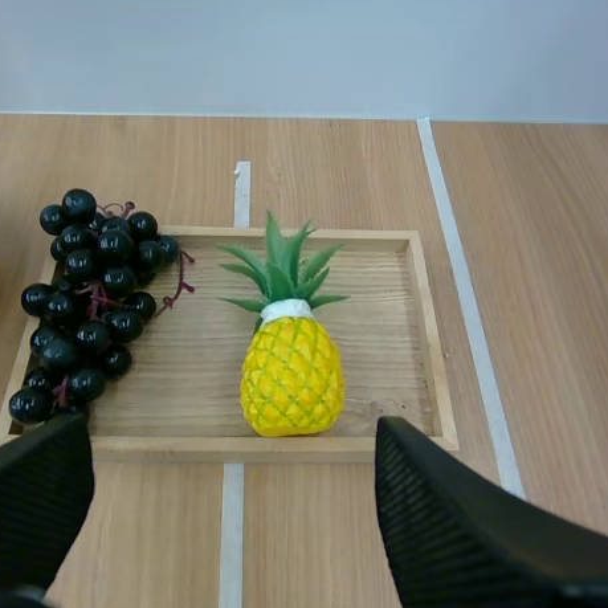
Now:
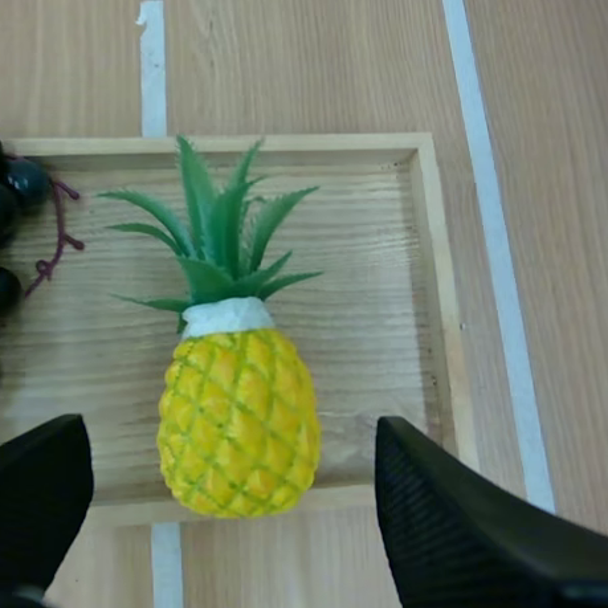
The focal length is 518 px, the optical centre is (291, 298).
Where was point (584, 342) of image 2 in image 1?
[536, 370]
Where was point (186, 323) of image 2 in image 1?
[262, 319]
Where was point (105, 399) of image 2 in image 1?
[200, 381]
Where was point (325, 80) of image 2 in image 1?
[351, 206]
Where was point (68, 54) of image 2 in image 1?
[191, 188]
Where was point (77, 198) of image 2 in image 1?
[193, 262]
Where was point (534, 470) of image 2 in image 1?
[503, 454]
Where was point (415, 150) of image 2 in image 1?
[408, 240]
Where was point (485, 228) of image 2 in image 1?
[459, 294]
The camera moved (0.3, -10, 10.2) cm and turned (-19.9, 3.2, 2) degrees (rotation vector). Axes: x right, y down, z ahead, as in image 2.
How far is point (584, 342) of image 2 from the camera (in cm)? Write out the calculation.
In image 1: (536, 370)
Lens distortion: small
Without the rotation = (536, 370) rotated by (19.9, -3.2, -2) degrees = (504, 180)
Shift in y = 180 - 342 = -162 px
Pixels from centre = 180 - 298 = -118 px
Depth = (focal length · move down - pixels from centre · move ahead) / shift = (518 · (-10) - (-118) · 10.2) / (-162) = (-5180 - (-1203.6)) / (-162) = -3976.4 / (-162) = 24.5 cm
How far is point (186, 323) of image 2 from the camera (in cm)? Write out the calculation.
In image 1: (262, 319)
Lens distortion: small
Without the rotation = (262, 319) rotated by (19.9, -3.2, -2) degrees = (228, 135)
Shift in y = 135 - 323 = -188 px
Pixels from centre = 135 - 298 = -163 px
Depth = (focal length · move down - pixels from centre · move ahead) / shift = (518 · (-10) - (-163) · 10.2) / (-188) = (-5180 - (-1662.6)) / (-188) = -3517.4 / (-188) = 18.7 cm
